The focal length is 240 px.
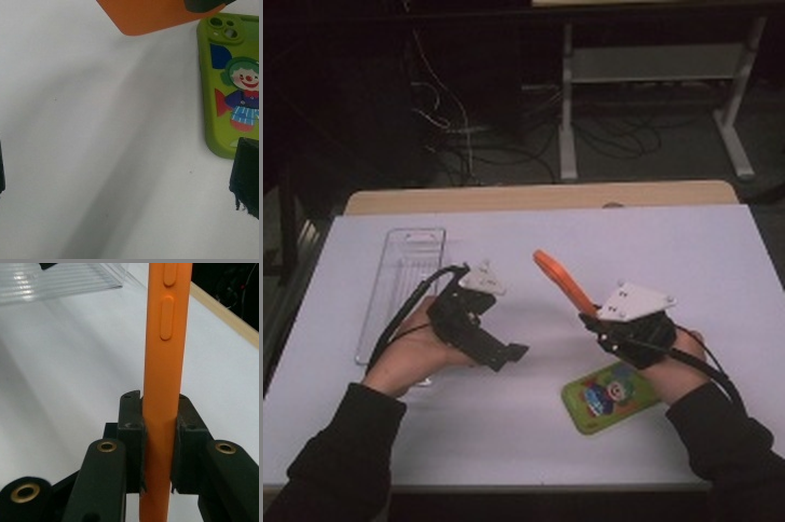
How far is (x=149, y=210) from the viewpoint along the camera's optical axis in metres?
0.178

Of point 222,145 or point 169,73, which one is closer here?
point 222,145

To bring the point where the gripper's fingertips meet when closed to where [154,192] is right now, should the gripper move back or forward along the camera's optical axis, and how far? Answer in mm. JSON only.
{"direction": "forward", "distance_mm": 70}

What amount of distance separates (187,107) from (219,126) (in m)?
0.032

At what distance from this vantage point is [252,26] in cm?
25.1

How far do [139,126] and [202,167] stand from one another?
0.060 m

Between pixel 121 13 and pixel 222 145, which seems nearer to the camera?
pixel 121 13

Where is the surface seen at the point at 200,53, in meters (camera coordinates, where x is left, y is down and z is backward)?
(-0.066, -0.073, -0.235)

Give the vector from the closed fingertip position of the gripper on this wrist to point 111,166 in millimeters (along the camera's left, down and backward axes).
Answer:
(8, 22, -72)

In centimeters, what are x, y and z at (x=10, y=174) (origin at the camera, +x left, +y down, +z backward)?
(9.3, 3.5, -17.2)

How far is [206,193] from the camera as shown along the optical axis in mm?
189

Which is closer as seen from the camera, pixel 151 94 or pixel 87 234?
pixel 87 234

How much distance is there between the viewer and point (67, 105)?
7.93 inches

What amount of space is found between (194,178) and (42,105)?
14.0cm

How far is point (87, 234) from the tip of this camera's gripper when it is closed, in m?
0.088

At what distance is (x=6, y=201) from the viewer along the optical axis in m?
0.164

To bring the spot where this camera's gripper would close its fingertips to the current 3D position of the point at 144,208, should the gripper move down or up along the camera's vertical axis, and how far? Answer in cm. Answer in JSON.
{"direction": "down", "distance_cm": 5.2}

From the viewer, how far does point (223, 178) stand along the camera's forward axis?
0.643 ft

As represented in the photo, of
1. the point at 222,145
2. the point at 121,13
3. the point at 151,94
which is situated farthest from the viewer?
the point at 151,94

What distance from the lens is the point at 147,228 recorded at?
173 mm

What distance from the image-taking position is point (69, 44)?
22.8 centimetres

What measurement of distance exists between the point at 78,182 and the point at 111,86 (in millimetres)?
91

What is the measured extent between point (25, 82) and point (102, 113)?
7.8 cm

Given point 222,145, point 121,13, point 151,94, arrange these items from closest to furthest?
point 121,13
point 222,145
point 151,94

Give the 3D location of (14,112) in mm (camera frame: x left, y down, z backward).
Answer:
(100, -15, -192)

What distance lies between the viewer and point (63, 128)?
0.631ft
